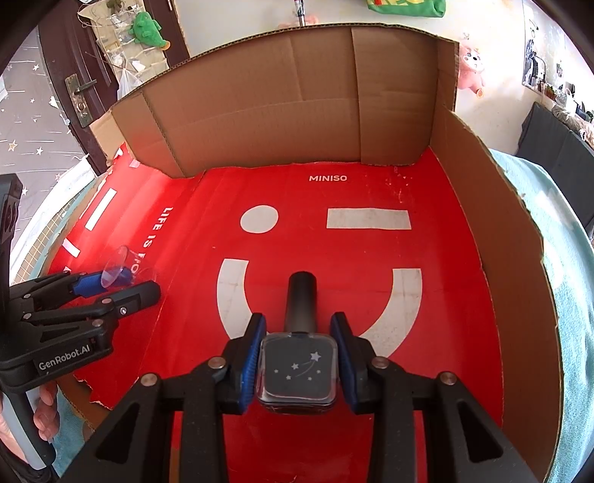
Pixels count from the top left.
**Give me the depth of the surface at (198, 86).**
17.2 cm

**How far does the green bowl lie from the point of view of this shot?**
There isn't a green bowl in this view.

**Find the star-printed bottle. Give the pixel, then the depth in cm.**
(298, 373), 8.0 cm

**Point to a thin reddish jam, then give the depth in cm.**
I'd need a view that shows the thin reddish jam, and this one doesn't.

